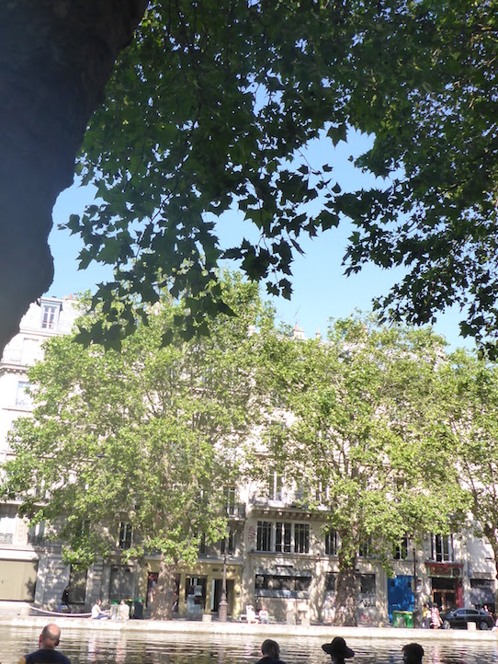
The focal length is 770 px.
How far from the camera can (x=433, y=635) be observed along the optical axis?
3503cm

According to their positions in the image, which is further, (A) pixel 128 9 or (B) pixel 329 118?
(B) pixel 329 118

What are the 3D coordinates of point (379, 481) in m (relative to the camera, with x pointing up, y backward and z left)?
(-7.73, -40.06, -6.72)

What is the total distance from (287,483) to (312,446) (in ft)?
12.2

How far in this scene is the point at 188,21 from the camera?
8.18 m

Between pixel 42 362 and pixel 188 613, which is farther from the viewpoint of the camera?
pixel 188 613

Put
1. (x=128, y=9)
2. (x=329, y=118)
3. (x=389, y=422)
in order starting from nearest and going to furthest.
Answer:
(x=128, y=9) → (x=329, y=118) → (x=389, y=422)

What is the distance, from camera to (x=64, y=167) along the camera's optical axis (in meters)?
2.82

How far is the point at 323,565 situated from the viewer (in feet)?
165

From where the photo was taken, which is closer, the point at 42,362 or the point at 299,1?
the point at 299,1

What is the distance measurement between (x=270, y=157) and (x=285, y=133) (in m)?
0.31

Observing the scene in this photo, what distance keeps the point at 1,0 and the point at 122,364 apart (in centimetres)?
3471

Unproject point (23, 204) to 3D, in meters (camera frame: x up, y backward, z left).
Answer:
(0.42, -2.53, 0.75)

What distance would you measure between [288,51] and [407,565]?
4972 centimetres

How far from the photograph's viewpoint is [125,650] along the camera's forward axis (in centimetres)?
2151

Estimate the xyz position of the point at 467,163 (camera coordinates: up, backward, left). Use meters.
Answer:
(2.53, -11.57, -3.27)

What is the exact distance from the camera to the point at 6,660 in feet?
54.7

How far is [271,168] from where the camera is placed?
307 inches

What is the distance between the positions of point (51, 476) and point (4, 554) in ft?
38.9

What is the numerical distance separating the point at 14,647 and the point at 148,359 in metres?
18.9

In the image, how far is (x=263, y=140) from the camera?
7.91 m

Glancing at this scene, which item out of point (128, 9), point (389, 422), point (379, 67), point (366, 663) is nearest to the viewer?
point (128, 9)

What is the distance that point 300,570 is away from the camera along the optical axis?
49374mm
